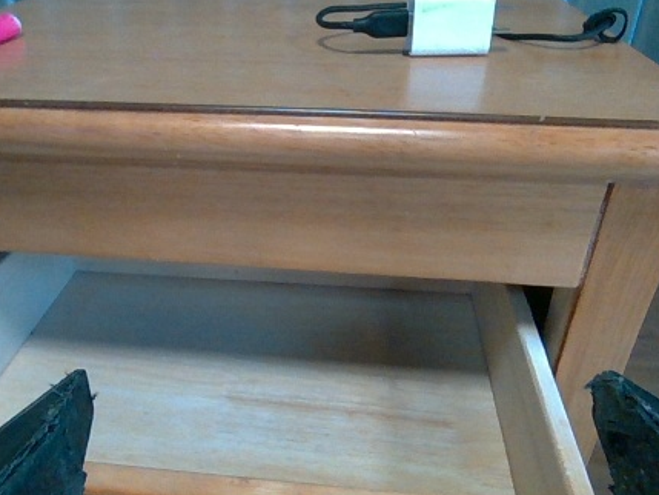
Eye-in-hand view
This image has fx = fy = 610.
| the spot at pixel x=28, y=46–the white charger block at pixel x=452, y=17 distance (centimeters) | 28 |
| farther-by the spot at pixel x=440, y=348 vs the white charger block at pixel x=452, y=17 (centimeters) | 10 |
| the spot at pixel x=453, y=380 z-depth (centimeters) | 43 |
| dist the spot at pixel x=446, y=177 to the spot at pixel x=88, y=80 (centimeters) | 20 |
| distance camera to the spot at pixel x=558, y=105 (centimeters) | 29 |
| depth reading for the spot at pixel x=446, y=177 (centimeters) | 29 |
| deeper object, the spot at pixel x=28, y=46 vs the spot at pixel x=88, y=80 | spot at pixel x=28, y=46 |
| the spot at pixel x=406, y=40 depth (centimeters) | 38 |
